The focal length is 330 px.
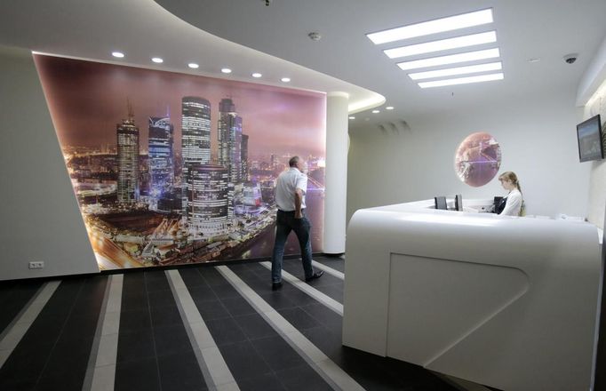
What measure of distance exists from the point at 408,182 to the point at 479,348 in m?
6.84

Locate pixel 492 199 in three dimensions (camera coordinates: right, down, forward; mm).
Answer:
(3965, 84, 6953)

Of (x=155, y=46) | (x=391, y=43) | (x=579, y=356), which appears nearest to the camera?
(x=579, y=356)

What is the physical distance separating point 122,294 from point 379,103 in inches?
222

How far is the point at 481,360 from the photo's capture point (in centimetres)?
237

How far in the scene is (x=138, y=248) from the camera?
5.14m

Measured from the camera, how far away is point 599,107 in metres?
4.61

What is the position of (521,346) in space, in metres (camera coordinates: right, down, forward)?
(1.46, 1.01, 2.23)

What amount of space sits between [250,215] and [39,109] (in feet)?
10.9

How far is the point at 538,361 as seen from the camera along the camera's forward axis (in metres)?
2.18

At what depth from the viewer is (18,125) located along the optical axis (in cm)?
438

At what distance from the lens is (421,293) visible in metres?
2.58

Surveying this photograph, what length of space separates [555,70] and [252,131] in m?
4.54

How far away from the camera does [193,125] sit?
5363 mm

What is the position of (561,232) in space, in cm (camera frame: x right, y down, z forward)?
(168, 24, 217)

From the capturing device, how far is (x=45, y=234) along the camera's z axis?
15.1ft

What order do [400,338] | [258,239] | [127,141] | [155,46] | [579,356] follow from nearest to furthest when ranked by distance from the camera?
[579,356] → [400,338] → [155,46] → [127,141] → [258,239]

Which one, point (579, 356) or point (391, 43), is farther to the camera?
point (391, 43)

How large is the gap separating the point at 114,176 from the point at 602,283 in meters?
5.56

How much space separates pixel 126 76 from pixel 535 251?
544cm

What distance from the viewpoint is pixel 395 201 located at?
927 cm

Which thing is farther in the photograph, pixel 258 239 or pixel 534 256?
pixel 258 239

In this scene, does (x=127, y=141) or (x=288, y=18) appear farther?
(x=127, y=141)
